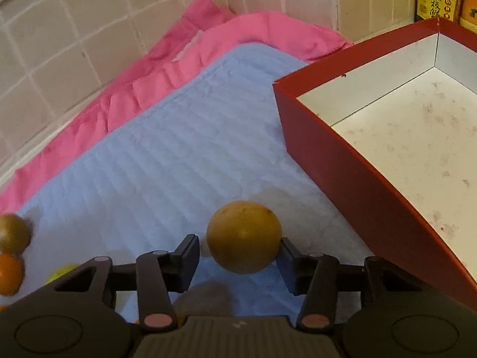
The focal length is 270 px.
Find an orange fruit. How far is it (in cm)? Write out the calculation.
Position in the image: (244, 231)
Endpoints: (207, 228), (278, 245)
Apparent size = √((278 - 207)² + (245 - 228)²) = 73 px
Physical size ≈ 3.6 cm
Distance = focal length · physical size / apparent size = 270 · 3.6 / 73 = 13.3 cm
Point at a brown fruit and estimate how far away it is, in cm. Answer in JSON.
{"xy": [12, 236], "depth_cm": 18.3}
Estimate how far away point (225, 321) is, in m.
0.056
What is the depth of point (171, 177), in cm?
22.3
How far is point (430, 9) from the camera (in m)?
0.303
